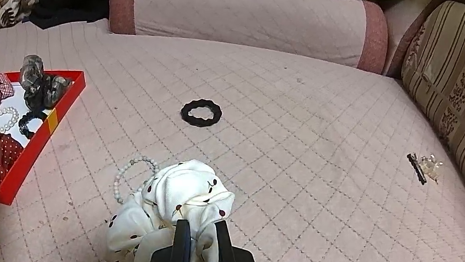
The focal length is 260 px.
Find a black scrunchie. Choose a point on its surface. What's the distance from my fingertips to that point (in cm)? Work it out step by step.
Where the fingertips would meet: at (199, 231), depth ~ 12.9 cm
Black scrunchie: at (196, 121), depth ~ 36.4 cm
Forward = object depth - fingertip depth = 36.4 - 12.9 = 23.5 cm
Right of the fingertips ~ -0.3 cm
Down from the fingertips ~ -9.2 cm
Total distance = sqrt(forward**2 + right**2 + down**2) = sqrt(23.5**2 + (-0.3)**2 + (-9.2)**2) = 25.2 cm
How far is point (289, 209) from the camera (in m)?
0.274
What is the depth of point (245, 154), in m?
0.330
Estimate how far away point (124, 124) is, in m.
0.356
